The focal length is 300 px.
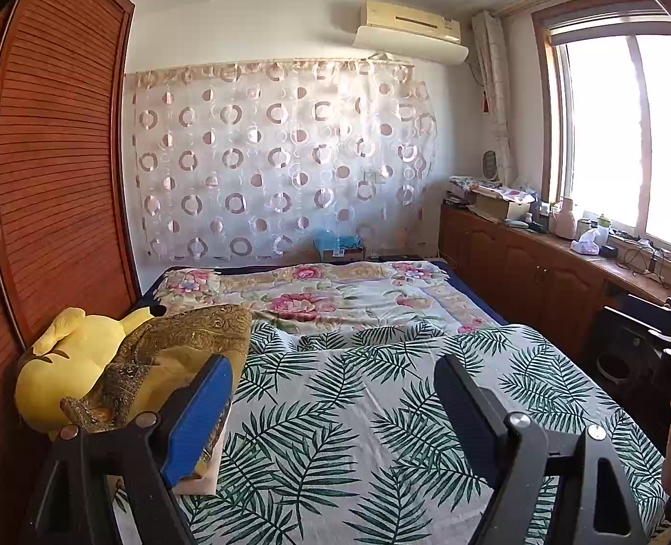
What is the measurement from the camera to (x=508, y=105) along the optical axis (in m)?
1.70

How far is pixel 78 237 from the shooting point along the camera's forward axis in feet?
2.33

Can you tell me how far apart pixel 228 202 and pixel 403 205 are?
49.75 inches

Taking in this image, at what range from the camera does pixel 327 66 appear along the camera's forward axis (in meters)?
1.75

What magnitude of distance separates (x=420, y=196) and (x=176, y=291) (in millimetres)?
1804

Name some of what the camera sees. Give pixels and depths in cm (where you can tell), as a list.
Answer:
- wooden wardrobe [49, 199]
- gold patterned cloth [180, 344]: 35.5 cm
- yellow plush toy [68, 369]
- palm-leaf sheet [340, 432]: 30.8 cm
- floral quilt [330, 296]: 125.3 cm

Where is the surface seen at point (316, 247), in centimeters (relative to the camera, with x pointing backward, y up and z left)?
(-212.3, 17.9, 13.6)

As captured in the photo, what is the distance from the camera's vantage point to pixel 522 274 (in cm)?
146.2

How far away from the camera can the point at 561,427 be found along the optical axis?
0.879 feet

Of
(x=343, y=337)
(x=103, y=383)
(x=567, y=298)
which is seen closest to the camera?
(x=103, y=383)

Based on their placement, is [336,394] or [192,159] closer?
[336,394]

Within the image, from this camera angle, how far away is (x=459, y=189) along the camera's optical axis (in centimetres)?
202.4

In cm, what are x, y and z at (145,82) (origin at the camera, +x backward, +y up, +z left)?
(-148.9, 136.9, 133.7)

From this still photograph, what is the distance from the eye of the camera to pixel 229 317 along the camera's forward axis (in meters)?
0.43

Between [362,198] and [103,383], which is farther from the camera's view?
[362,198]

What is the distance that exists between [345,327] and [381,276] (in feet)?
1.61

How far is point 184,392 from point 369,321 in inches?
38.74

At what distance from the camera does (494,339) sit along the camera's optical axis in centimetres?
47.0
